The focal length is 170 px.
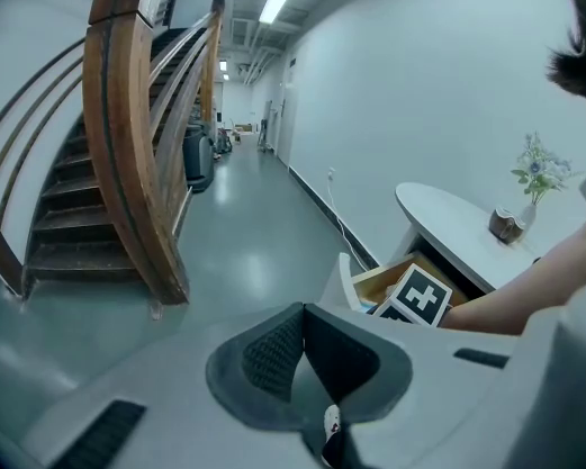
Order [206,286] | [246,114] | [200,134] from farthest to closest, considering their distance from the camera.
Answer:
[246,114] → [200,134] → [206,286]

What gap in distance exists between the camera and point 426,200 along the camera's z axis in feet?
1.19

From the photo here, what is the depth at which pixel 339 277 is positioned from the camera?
0.786 feet

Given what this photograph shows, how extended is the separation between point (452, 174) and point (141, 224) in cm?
127.2

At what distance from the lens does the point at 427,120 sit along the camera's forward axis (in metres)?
0.61

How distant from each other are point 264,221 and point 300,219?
0.33 meters

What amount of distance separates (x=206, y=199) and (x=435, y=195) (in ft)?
5.83

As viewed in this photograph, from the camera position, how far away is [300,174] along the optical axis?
2180 millimetres

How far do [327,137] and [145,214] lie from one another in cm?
158.6

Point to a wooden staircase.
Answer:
(129,141)

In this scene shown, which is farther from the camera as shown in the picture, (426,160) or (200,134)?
(200,134)

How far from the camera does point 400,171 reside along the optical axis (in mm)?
841

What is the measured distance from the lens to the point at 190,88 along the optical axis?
113.1cm

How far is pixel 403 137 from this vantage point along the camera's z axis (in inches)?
30.41

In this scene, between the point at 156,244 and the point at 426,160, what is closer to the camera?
the point at 156,244

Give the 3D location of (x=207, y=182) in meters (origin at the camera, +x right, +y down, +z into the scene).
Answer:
(-0.953, -0.564, 1.727)

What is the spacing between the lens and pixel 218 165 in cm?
238.8

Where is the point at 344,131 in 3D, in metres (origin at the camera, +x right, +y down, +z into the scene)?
(0.431, -0.866, 1.238)
